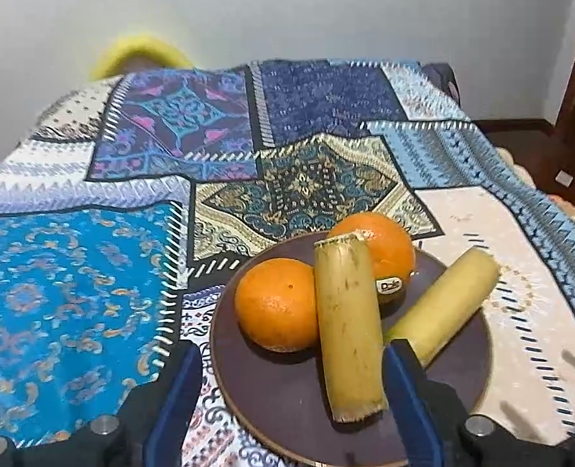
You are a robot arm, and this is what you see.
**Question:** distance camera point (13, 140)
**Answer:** ~1127 millimeters.

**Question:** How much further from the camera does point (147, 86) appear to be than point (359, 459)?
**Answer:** ~325 millimeters.

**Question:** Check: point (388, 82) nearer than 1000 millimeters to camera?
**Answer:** Yep.

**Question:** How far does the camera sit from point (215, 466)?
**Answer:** ~201 millimeters.

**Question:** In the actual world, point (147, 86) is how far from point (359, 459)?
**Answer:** ~528 millimeters.

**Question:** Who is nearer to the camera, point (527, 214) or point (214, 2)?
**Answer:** Point (527, 214).

